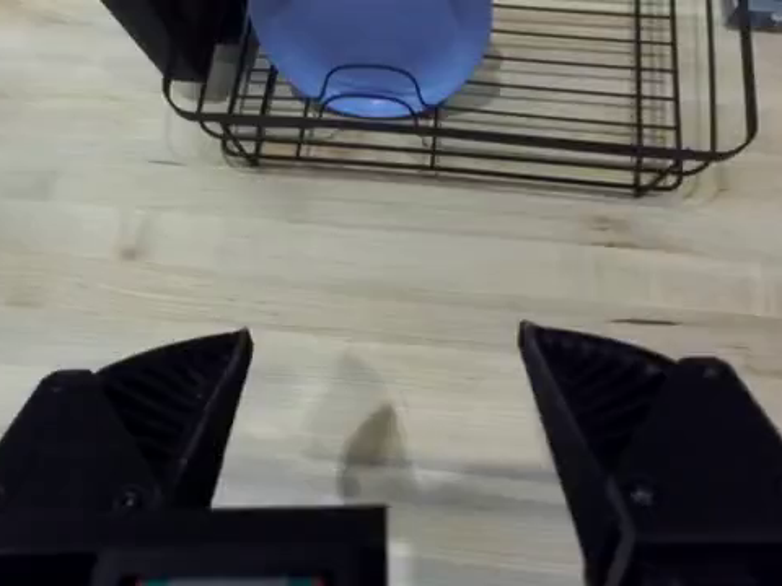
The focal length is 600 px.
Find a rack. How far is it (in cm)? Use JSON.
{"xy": [592, 108], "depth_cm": 50.6}
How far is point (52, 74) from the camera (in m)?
0.546
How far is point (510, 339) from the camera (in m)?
0.454
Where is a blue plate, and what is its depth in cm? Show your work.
Pixel: (349, 48)
Endpoints: (271, 58), (481, 58)
Span in the image = 481 - 271 = 210 px
Real span ≈ 16.4 cm
Depth = focal length × real span / span in the image = 600 × 16.4 / 210 = 46.9 cm
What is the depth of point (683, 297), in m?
0.457
